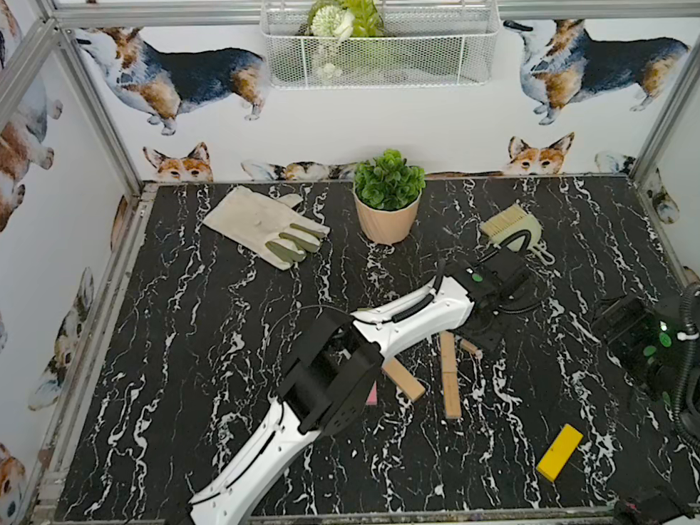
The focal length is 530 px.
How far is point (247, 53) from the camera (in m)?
1.022
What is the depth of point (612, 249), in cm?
111.1
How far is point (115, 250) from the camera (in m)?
1.177
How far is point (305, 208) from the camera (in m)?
1.192
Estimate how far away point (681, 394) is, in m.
0.511
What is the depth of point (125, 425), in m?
0.887
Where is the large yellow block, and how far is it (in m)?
(569, 437), 0.860 m
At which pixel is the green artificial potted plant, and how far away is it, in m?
(389, 181), 1.028 m
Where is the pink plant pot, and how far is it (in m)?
(389, 228), 1.063 m
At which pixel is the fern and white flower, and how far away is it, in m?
(350, 10), 0.834 m
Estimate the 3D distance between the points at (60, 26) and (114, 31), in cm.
8.6
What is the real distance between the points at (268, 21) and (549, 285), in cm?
72.7
